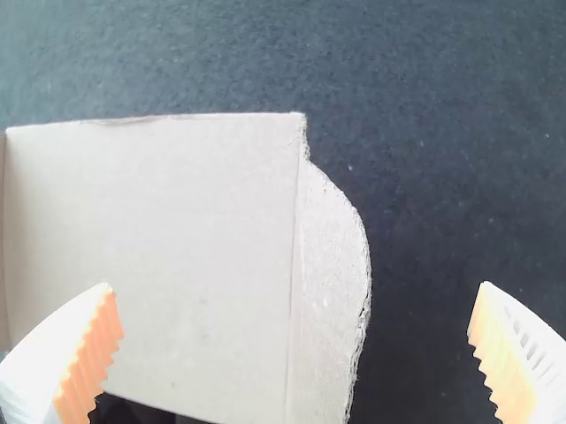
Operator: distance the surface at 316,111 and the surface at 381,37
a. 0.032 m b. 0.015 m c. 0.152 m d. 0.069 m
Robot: d. 0.069 m
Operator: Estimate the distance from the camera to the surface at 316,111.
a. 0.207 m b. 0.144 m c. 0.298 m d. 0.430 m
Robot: c. 0.298 m
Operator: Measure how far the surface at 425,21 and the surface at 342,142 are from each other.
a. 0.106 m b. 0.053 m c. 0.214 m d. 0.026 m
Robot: a. 0.106 m
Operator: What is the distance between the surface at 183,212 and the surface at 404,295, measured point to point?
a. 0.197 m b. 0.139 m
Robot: b. 0.139 m
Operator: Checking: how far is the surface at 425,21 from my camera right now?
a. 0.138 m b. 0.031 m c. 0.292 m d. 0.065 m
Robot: c. 0.292 m
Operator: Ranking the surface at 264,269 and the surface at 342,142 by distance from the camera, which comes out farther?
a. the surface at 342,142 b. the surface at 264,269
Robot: a. the surface at 342,142
